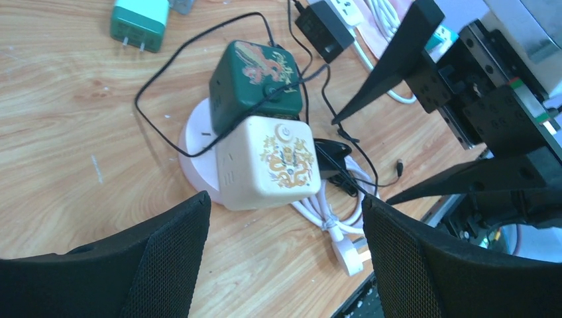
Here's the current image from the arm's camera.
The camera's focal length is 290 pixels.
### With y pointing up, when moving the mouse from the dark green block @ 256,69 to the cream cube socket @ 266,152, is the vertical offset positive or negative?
negative

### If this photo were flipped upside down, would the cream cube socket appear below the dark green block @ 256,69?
no

